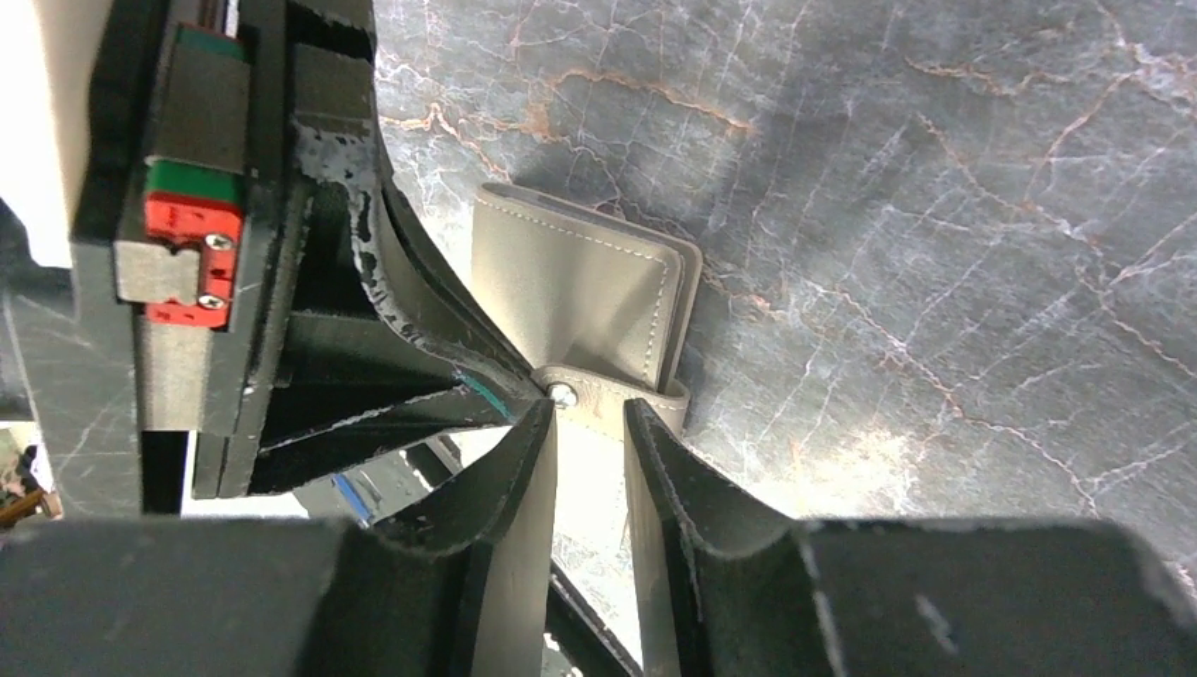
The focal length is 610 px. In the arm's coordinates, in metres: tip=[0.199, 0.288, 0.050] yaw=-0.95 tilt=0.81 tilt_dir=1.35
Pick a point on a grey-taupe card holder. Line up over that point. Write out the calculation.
Grey-taupe card holder: pixel (583, 285)
Going straight down, the gripper lands at: (642, 380)
Error right in the image: about -0.019 m
Error up in the image: about 0.025 m
Image right, in the arm's axes = (cos(yaw), sin(yaw)) = (cos(-0.95), sin(-0.95)) = (0.582, -0.813)
Image up, in the arm's axes = (-sin(yaw), cos(yaw)) = (0.813, 0.582)
Move = error right * image right + error up * image up = -0.019 * (0.582, -0.813) + 0.025 * (0.813, 0.582) = (0.009, 0.030) m
New position = tip + move = (0.199, 0.288) + (0.009, 0.030) = (0.208, 0.318) m
Distance to move = sqrt(0.009^2 + 0.030^2) = 0.031 m
Lined up to begin with (within 0.02 m)? 0.031 >= 0.02, so no
